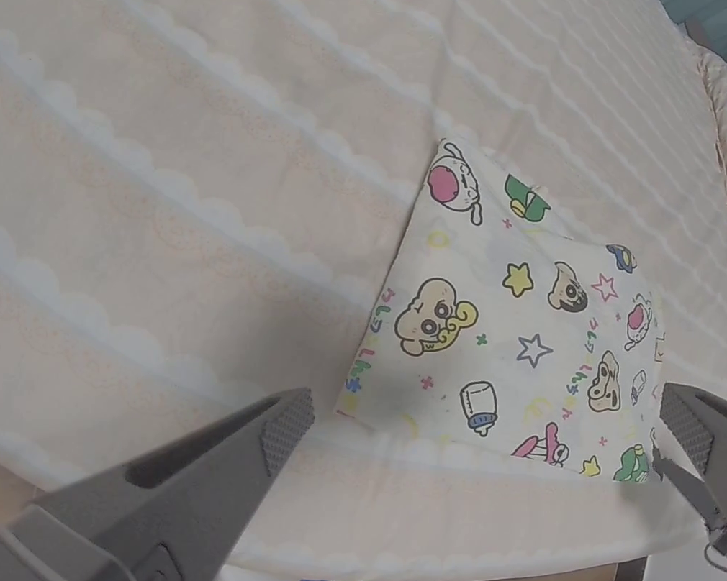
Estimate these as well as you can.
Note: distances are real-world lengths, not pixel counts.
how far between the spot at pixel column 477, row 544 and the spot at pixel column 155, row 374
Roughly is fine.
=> 23 centimetres
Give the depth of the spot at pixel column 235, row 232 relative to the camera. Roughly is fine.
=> 20 centimetres
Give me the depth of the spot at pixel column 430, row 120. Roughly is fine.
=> 26 centimetres
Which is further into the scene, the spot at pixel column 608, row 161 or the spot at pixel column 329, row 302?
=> The spot at pixel column 608, row 161
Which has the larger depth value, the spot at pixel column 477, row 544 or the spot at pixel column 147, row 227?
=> The spot at pixel column 477, row 544
